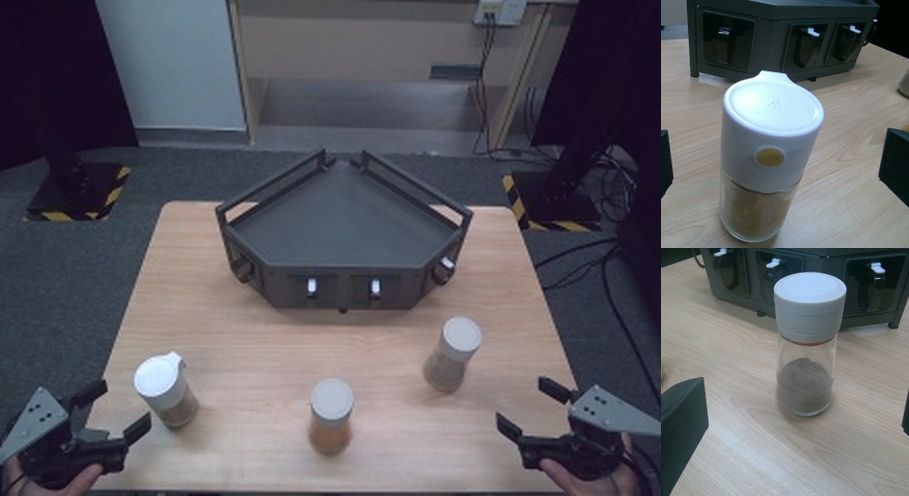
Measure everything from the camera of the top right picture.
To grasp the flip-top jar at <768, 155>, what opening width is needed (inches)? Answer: That'd be about 2.7 in.
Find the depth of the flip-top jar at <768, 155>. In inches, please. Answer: It's about 6.2 in away.
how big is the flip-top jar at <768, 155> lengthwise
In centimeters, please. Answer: I'd say 16.7 cm.
